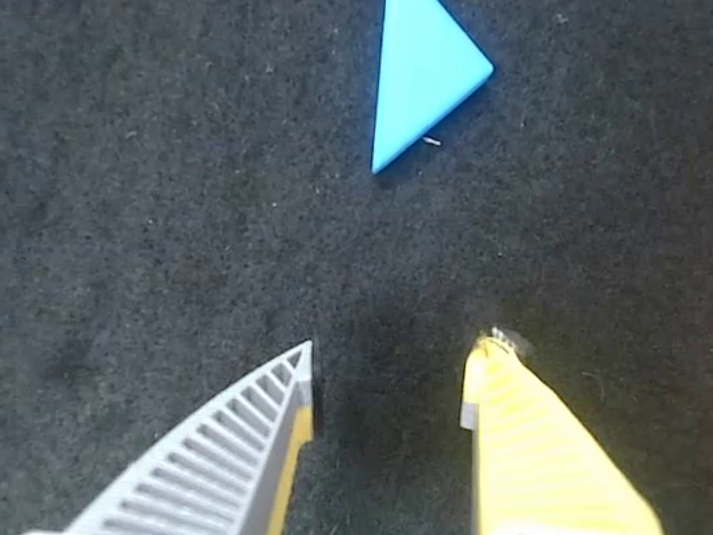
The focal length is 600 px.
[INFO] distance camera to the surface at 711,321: 142 millimeters.
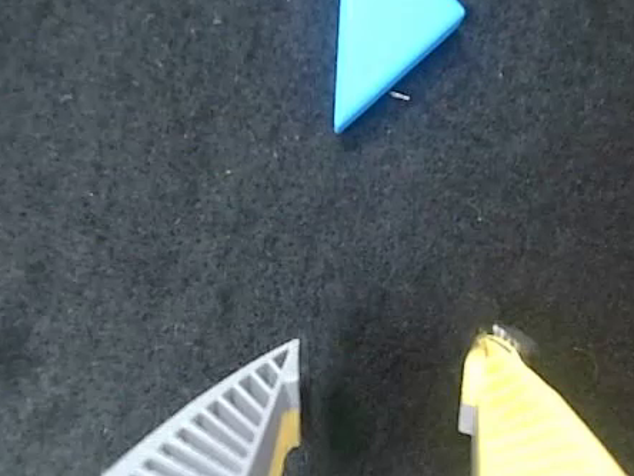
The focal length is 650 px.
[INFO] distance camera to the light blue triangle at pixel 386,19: 132 millimeters.
